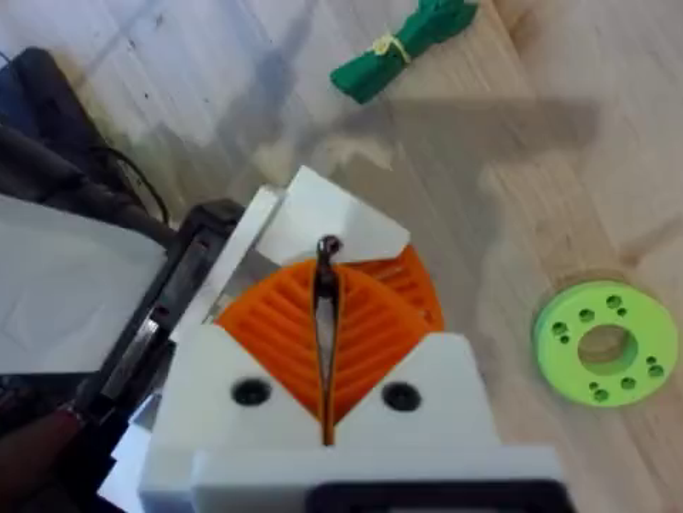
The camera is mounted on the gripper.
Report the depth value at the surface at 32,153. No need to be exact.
about 21 cm
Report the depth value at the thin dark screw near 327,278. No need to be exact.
about 16 cm
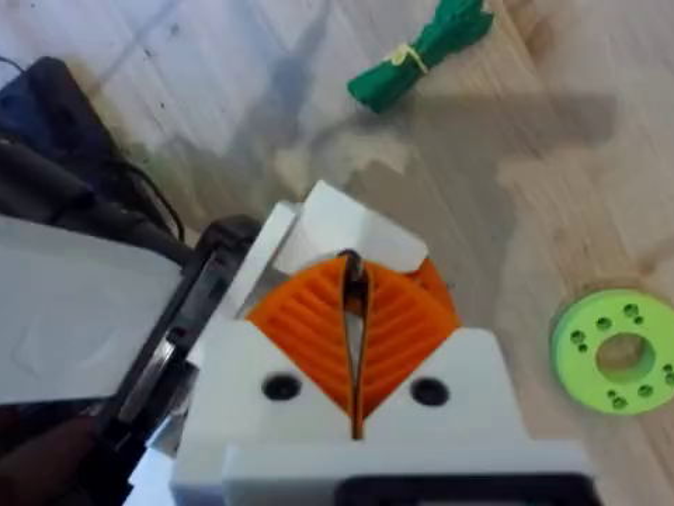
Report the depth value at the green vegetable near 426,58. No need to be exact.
about 32 cm
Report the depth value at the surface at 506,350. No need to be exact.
about 38 cm
